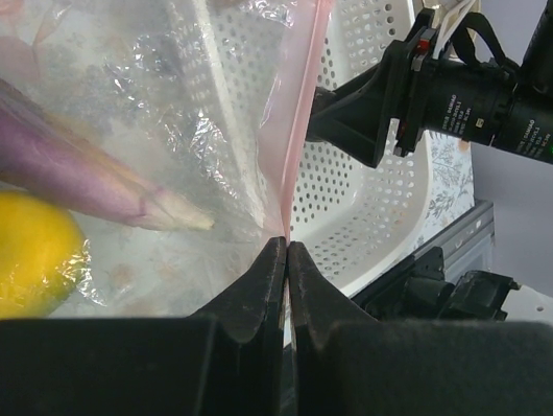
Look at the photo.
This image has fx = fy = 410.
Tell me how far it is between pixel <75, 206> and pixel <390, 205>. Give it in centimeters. Estimated: 33.8 centimeters.
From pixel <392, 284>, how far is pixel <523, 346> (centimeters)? It comes to 55.0 centimeters.
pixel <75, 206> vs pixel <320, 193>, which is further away I think pixel <320, 193>.
